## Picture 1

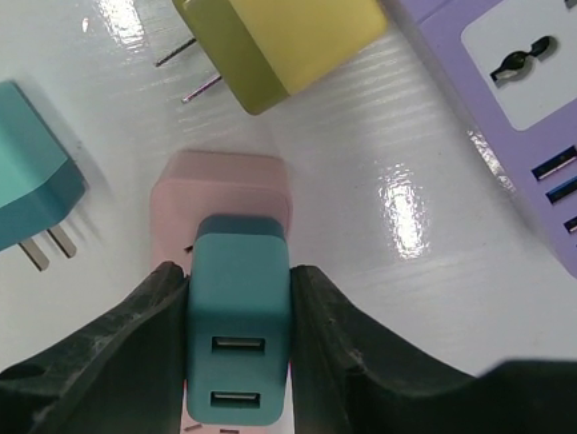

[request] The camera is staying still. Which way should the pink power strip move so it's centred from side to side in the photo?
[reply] right
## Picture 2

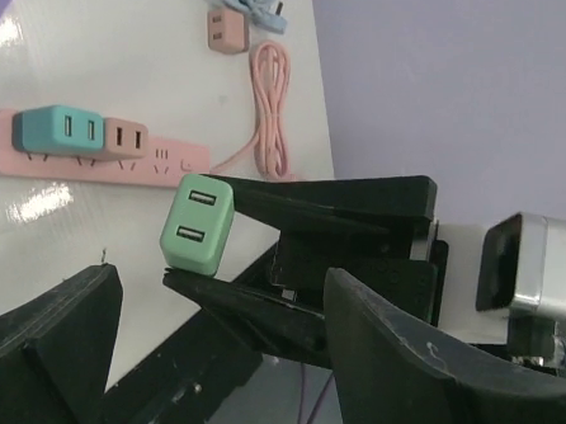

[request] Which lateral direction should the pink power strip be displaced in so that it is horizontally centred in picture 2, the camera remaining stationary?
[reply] right
